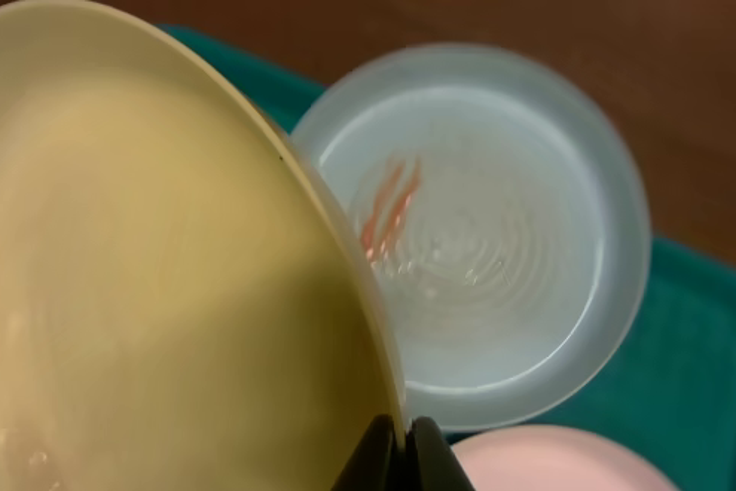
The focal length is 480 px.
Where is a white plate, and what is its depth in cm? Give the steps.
Pixel: (510, 267)
Edges: (419, 48), (567, 394)
Size in pixels = √((567 - 419)² + (394 - 48)²) = 376 px
Physical size ≈ 18.8 cm
Distance from the camera = focal length × physical size / size in pixels = 480 × 18.8 / 376 = 24.0 cm
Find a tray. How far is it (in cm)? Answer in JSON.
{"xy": [689, 399], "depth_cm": 25.5}
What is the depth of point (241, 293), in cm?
12.4
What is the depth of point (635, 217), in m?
0.244
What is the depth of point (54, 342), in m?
0.151
